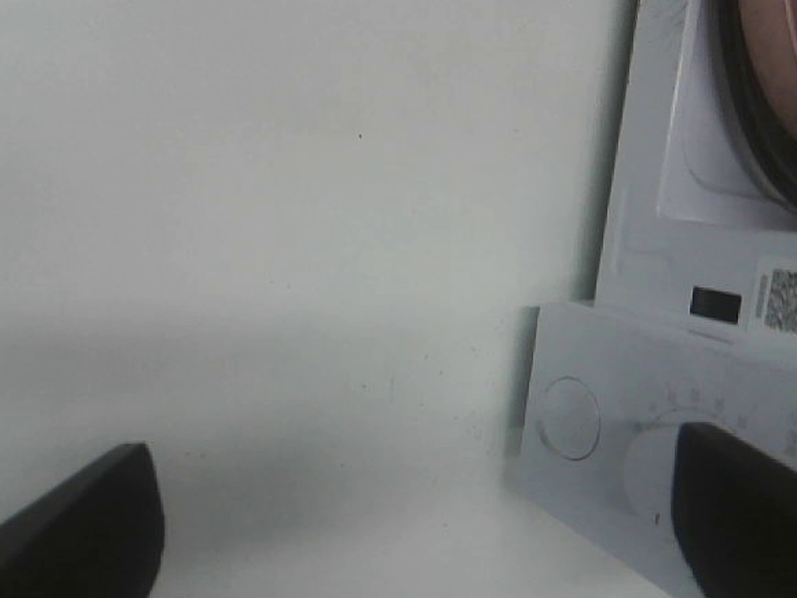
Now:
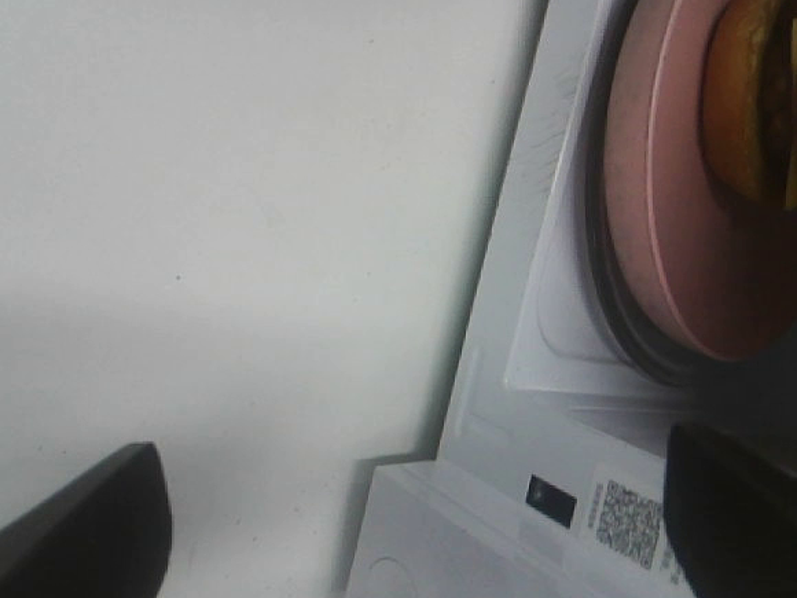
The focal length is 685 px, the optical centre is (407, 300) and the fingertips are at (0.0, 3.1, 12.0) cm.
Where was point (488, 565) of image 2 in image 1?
[664, 355]
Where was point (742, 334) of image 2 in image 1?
out of view
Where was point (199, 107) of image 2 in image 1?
out of view
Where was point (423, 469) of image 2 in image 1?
[585, 304]
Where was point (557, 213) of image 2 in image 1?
[693, 46]
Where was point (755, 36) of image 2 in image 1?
out of view
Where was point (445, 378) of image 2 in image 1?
[595, 231]
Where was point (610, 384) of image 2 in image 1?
[762, 214]
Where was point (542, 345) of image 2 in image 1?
[690, 179]
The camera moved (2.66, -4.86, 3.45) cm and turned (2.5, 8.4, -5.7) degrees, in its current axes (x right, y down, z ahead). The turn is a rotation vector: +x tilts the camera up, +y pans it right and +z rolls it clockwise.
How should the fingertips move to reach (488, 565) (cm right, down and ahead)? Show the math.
In image 1: (664, 355)
Lens distortion: small
With the camera's turn undone = (664, 355) rotated by (-2.5, -8.4, 5.7) degrees = (548, 402)
Shift in y = 402 − 565 = -163 px
Pixels from centre = 402 − 300 = 102 px
Depth = (focal length × move down − pixels from centre × move ahead) ÷ shift = (685 × (-4.86) − 102 × 3.45) ÷ (-163) = (-3329.1 − 351.9) ÷ (-163) = -3681 ÷ (-163) = 22.6 cm
Right of the camera = (x − centre x) × depth ÷ focal length = (488 − 407) × 22.6 ÷ 685 = 2.7 cm
Down from the camera = (y − centre y) × depth ÷ focal length = (565 − 300) × 22.6 ÷ 685 = 8.7 cm
Offset = (right, down, depth) − fingertips = (2.7, 8.7, 22.6) − (0.0, 3.1, 12.0) = (2.7, 5.6, 10.6) cm
Would closing now pinch that exact spot? no
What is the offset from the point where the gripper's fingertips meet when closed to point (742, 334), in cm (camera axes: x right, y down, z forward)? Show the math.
In image 1: out of view, so can't triangulate
Depth by eye ≈ 33.3 cm
Right of the camera ≈ 16.1 cm
Down from the camera ≈ 1.6 cm
Offset = (right, down, depth) − fingertips = (16.1, 1.6, 33.3) − (0.0, 3.1, 12.0) = (16.1, -1.5, 21.3) cm
Would closing now pinch that exact spot? no
